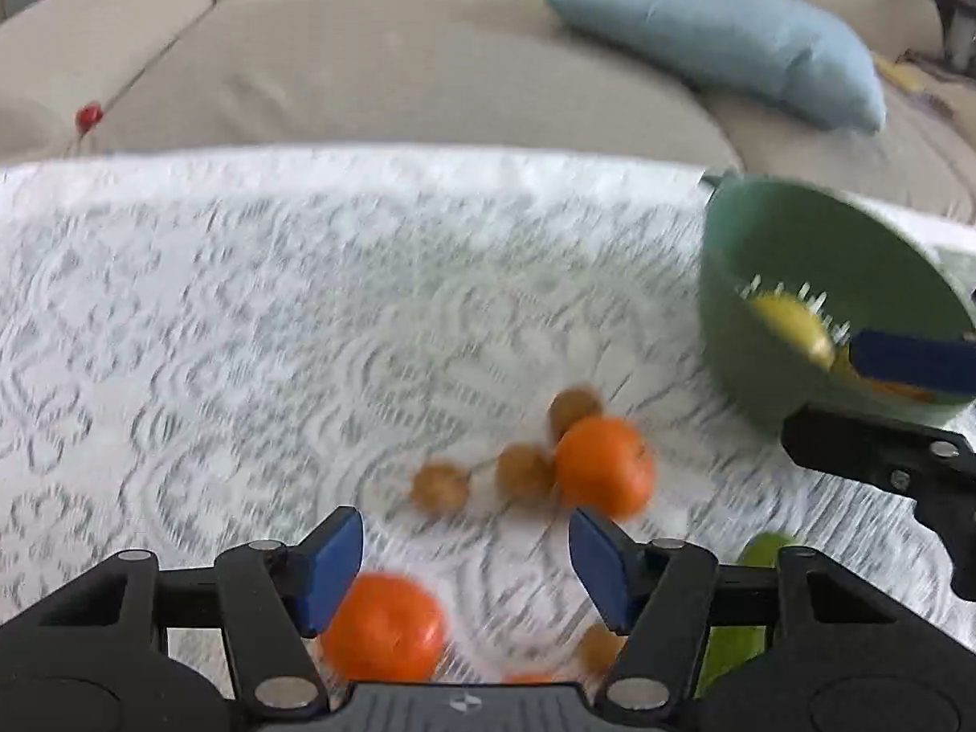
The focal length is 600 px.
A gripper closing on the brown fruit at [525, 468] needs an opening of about 1 inch.
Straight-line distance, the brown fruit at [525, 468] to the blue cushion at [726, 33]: 25 inches.
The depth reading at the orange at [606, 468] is 9 inches.
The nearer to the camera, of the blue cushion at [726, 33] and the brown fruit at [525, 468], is the brown fruit.
